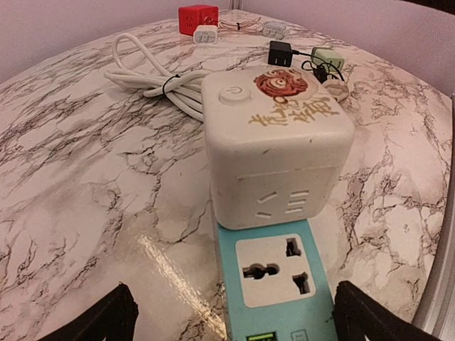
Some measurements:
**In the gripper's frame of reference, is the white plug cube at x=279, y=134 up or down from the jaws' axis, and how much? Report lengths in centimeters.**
6.7 cm up

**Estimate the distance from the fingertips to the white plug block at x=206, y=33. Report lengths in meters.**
0.419 m

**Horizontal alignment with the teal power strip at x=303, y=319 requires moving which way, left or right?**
Right

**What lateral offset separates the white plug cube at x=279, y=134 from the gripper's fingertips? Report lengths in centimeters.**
1.4 cm right

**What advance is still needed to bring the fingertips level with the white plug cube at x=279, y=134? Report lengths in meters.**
0.013 m

